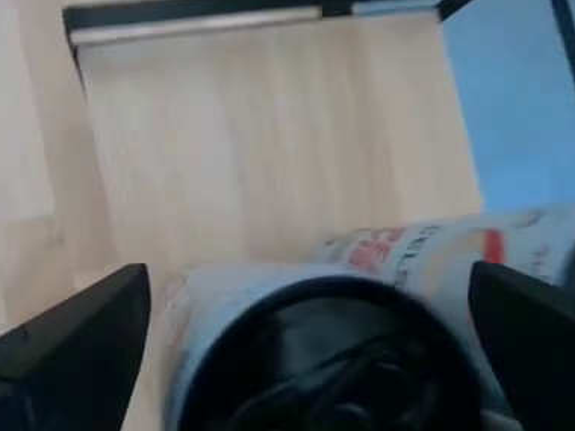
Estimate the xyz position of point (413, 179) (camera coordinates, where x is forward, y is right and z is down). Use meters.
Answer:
(0.266, 0.067, -0.019)

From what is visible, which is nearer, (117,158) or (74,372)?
(74,372)

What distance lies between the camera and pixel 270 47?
248mm

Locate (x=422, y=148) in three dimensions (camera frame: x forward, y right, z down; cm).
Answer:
(26.9, 7.3, -3.6)

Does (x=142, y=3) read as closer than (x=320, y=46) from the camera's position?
Yes

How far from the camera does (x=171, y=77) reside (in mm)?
233

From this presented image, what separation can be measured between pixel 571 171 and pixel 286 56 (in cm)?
166.9

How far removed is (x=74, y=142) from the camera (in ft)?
1.16

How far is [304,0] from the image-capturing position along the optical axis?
8.73 inches

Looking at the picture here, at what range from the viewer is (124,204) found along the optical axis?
0.22 meters

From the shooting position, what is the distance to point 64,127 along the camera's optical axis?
352 millimetres

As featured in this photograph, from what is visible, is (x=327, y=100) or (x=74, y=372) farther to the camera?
(x=327, y=100)

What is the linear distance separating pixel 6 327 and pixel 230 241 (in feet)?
0.67

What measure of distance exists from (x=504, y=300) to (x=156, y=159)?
0.17 metres

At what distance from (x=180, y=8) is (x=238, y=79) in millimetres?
49

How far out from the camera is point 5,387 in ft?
0.19

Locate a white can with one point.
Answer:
(330,368)

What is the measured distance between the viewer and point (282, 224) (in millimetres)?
243
